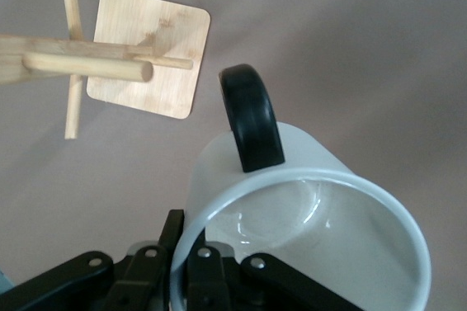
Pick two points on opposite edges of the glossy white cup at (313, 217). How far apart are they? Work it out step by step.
Actual size: about 8.7 cm
Edge pixels: (186, 217), (412, 217)
Apparent size = 412 - 186 = 226 px
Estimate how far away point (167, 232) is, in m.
0.14
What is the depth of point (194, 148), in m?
0.50
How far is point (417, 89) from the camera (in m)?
0.46
